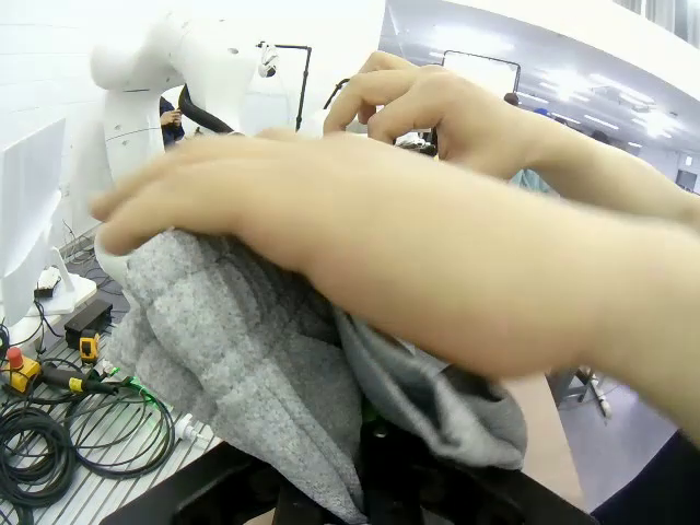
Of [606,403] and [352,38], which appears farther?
[352,38]

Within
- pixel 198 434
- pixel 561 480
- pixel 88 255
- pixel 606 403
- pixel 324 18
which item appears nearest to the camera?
pixel 561 480

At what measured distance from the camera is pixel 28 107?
1.898 m

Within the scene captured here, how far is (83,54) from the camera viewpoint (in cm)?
219.7

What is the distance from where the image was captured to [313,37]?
3.565m

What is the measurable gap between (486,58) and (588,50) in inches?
48.99

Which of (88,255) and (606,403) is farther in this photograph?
(88,255)

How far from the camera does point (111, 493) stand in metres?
0.512

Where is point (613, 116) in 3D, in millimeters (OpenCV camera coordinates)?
(4663, -2799, 5520)

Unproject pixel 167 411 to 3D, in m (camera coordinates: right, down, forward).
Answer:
(-0.364, 0.275, 0.700)

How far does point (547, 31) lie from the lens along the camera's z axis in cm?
318.4

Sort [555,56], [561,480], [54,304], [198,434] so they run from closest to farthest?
1. [561,480]
2. [198,434]
3. [54,304]
4. [555,56]

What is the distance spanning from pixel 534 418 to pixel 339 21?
13.236 ft

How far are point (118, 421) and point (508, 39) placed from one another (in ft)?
17.361

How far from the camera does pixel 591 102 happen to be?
5495mm

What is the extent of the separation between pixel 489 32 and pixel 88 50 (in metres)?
4.285

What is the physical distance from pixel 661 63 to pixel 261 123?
13.285 ft

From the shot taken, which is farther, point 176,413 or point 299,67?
point 299,67

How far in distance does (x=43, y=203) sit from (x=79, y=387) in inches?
20.38

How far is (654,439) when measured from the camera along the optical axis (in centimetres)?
177.2

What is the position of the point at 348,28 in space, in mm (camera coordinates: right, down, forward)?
(-19, -2508, 3507)

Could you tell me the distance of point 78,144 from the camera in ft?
8.274

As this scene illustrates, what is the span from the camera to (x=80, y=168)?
8.603 feet
